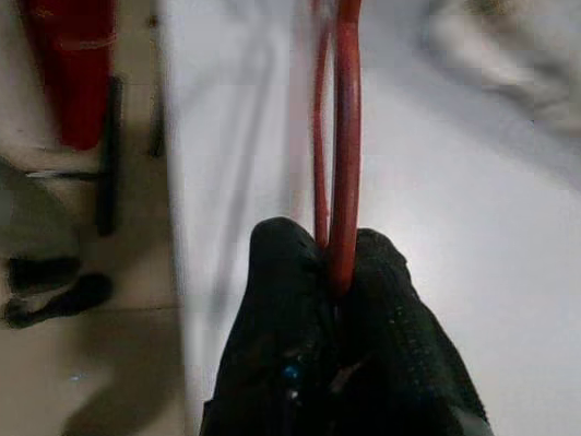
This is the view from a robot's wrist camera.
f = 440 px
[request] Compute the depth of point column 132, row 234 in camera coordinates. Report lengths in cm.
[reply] 90.8 cm
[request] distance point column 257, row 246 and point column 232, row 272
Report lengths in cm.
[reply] 11.2 cm
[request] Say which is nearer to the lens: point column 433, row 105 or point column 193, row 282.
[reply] point column 193, row 282
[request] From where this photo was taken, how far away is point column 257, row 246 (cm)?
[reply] 8.3 cm
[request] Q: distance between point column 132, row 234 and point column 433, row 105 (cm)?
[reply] 76.5 cm
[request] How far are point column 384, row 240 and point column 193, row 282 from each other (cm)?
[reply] 11.7 cm
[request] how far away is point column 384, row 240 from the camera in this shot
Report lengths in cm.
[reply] 8.6 cm
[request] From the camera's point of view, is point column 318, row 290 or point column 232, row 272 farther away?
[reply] point column 232, row 272
